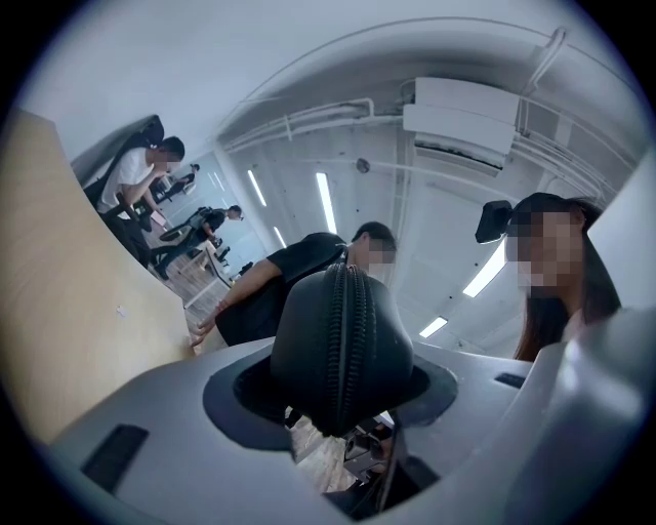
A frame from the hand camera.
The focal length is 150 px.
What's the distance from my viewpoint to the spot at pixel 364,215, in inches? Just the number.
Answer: 120.4
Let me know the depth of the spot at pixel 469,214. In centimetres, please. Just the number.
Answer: 166.1
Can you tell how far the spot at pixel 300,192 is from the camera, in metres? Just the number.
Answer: 3.844
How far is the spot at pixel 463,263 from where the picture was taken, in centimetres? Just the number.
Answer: 202.3
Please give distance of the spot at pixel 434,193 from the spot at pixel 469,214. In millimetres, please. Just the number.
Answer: 592
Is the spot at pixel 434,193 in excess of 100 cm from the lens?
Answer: Yep.
